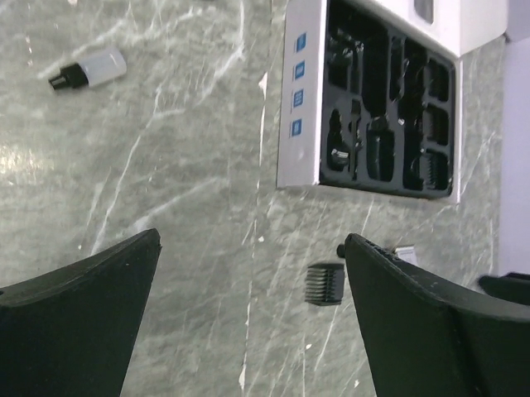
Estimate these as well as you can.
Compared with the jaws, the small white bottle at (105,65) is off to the left.
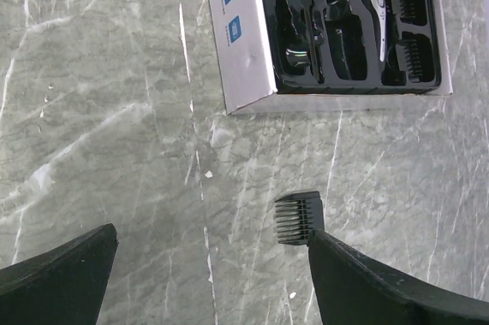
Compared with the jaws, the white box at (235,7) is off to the right.
